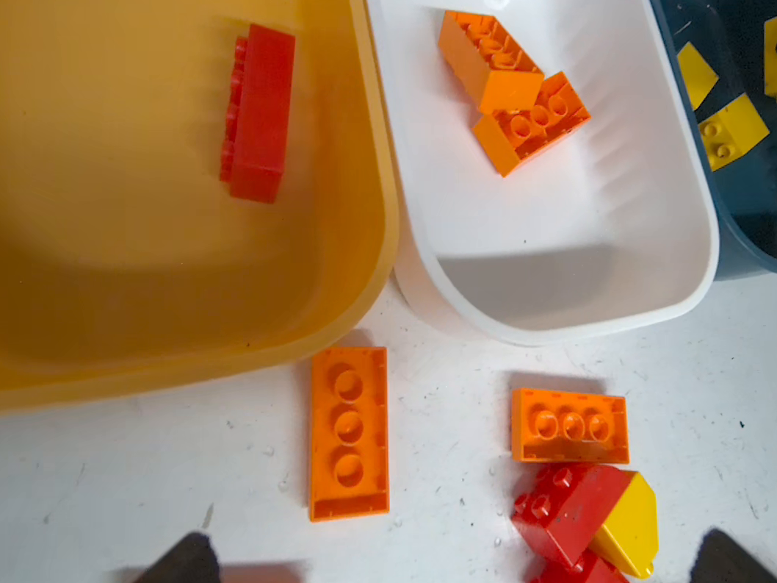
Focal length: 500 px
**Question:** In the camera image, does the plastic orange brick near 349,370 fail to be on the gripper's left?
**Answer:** no

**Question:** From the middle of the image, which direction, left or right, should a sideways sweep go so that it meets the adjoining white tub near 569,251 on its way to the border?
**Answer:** right

